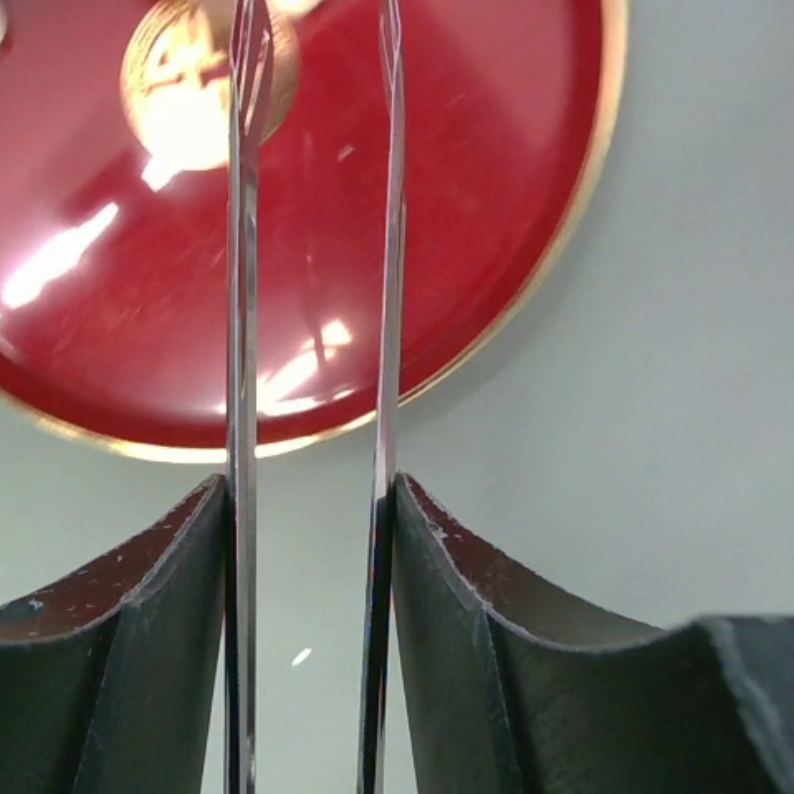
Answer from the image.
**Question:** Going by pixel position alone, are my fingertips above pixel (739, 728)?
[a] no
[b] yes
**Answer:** [b]

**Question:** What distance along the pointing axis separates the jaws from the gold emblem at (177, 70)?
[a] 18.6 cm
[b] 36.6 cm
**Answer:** [a]

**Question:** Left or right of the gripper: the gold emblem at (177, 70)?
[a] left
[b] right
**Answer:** [a]

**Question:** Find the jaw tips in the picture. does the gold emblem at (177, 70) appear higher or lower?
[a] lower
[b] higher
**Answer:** [b]

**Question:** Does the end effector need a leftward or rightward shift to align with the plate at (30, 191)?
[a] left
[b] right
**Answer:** [a]

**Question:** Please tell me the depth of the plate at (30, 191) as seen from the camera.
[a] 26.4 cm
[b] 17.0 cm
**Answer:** [a]

